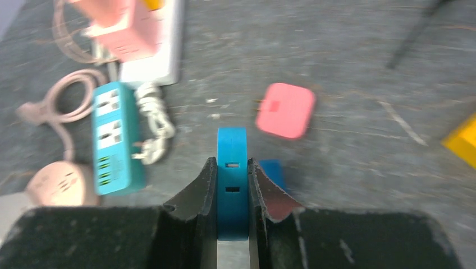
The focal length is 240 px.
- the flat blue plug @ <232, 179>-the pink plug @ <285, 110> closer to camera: The flat blue plug
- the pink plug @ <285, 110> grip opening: 6.2 cm
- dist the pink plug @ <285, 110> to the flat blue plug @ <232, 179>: 18.2 cm
